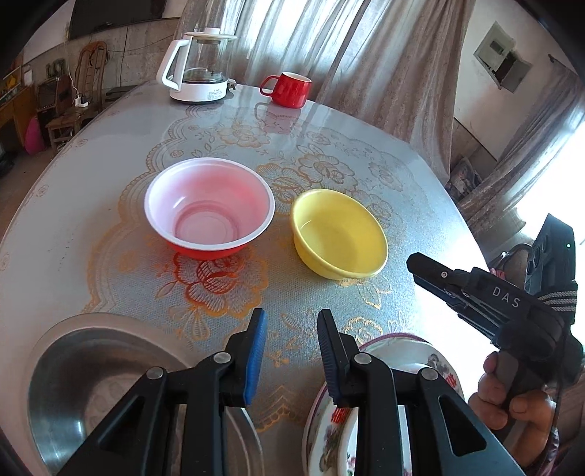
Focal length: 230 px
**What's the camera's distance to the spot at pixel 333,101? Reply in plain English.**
About 141.0 cm from the camera.

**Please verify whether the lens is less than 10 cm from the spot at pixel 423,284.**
No

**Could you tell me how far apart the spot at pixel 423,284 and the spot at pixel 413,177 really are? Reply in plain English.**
About 45.6 cm, straight-line.

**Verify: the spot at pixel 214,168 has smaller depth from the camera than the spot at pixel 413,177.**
Yes

